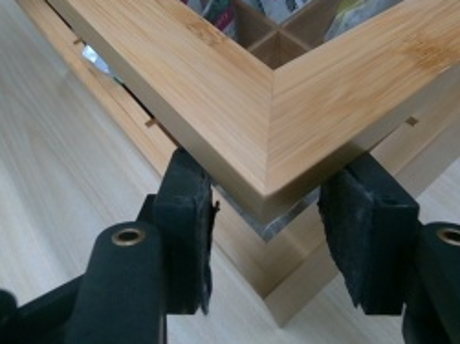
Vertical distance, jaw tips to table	3.9 in.
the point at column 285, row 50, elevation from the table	2.7 in.
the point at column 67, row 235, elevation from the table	0.0 in.
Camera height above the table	7.9 in.
